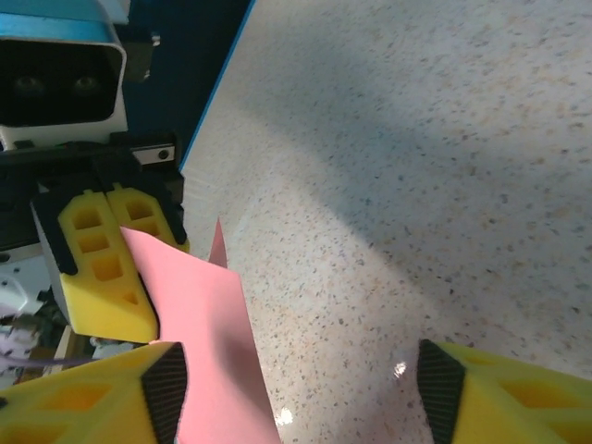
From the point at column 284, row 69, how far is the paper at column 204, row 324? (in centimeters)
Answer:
Approximately 36.2cm.
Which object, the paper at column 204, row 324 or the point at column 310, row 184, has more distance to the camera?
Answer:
The point at column 310, row 184 is the more distant one.
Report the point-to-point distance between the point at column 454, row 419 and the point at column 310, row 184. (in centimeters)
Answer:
It comes to 22.8cm.
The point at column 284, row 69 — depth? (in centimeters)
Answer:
41.0cm.
